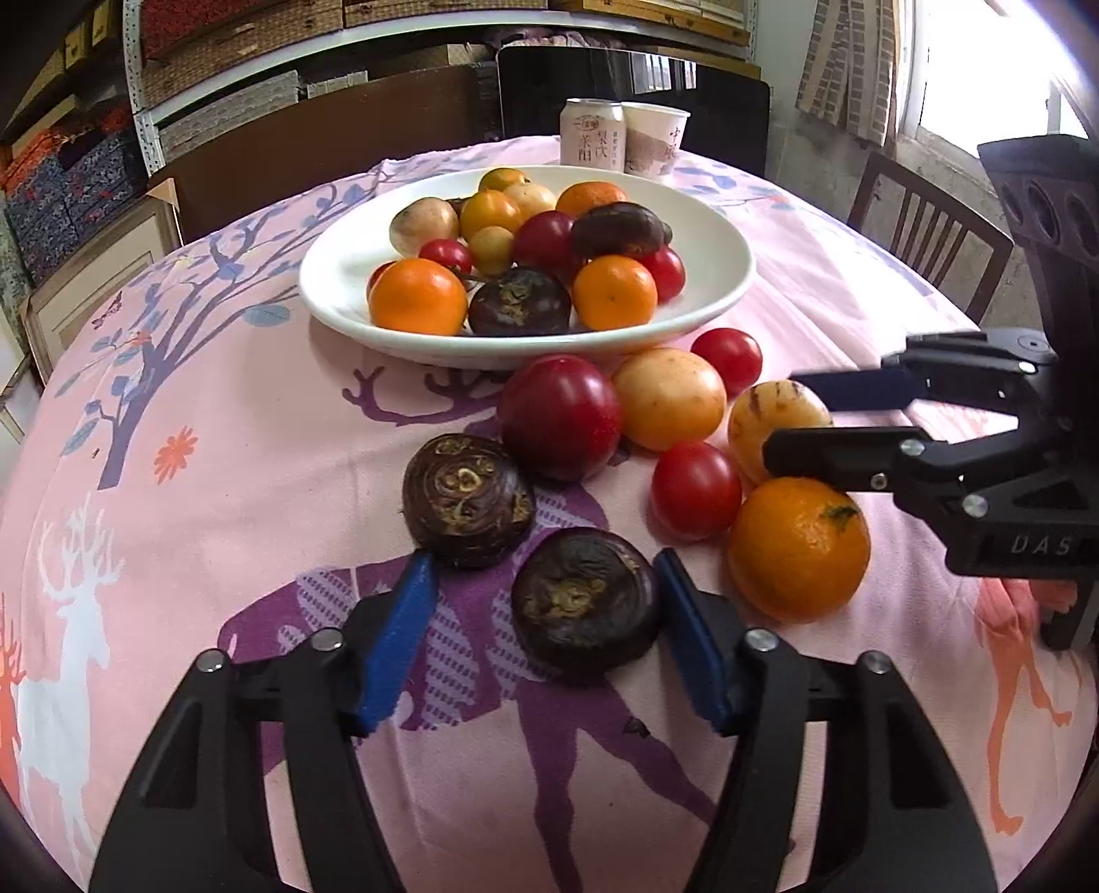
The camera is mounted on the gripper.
Input: Tapping the white plate @ 719,262 on its left edge sends it which way, away from the centre or toward the centre of the image?
a: toward the centre b: away from the centre
Output: b
Input: If a hook dragged the yellow fruit @ 764,407 horizontally until it lined up with the picture's centre, would it move right or left?
a: left b: right
Output: a
Input: To give the yellow fruit @ 764,407 more sideways clearance from the dark brown fruit @ 467,497, which way should the yellow fruit @ 764,407 be slid in the image, left or right?
a: right b: left
Output: a
